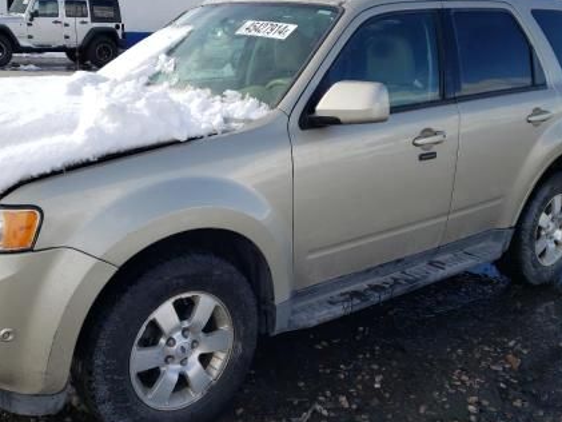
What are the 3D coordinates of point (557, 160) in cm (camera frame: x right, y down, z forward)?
(176, -32, 417)

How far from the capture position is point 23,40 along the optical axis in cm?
1846

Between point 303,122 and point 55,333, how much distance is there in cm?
134

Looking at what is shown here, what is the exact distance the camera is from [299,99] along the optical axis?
274 centimetres

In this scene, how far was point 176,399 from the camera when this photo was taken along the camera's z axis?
8.27ft

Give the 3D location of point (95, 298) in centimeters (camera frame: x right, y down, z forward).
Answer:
(-65, 31, 214)

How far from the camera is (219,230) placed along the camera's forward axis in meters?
2.51

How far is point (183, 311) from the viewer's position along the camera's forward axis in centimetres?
251

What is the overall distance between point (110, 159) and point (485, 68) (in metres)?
2.32

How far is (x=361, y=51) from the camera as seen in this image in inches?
119

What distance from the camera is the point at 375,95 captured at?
2.62 meters

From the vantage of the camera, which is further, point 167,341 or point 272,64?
point 272,64

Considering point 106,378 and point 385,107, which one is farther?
point 385,107

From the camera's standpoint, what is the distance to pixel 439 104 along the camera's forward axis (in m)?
3.32

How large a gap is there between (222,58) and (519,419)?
2.23 meters

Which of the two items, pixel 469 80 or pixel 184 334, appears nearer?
pixel 184 334

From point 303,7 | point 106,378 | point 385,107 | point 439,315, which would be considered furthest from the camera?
point 439,315

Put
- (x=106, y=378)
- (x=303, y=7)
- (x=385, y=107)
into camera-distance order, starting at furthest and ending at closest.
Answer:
(x=303, y=7), (x=385, y=107), (x=106, y=378)

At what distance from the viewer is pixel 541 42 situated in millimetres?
3980

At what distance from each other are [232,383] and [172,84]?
1.53m

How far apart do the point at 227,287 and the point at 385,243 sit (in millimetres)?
986

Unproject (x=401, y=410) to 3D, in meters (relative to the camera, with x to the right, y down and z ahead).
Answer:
(0.54, 0.90, 2.87)

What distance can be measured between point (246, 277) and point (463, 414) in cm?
117
